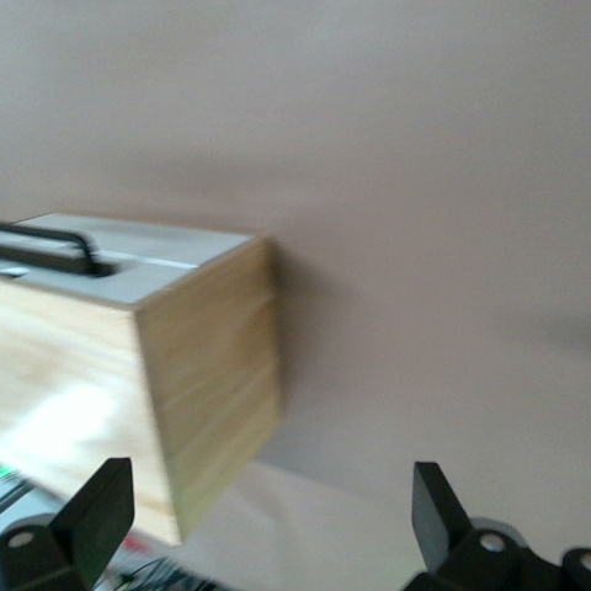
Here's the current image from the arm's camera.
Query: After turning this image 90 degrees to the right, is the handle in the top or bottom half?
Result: top
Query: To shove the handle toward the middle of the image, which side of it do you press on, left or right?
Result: left
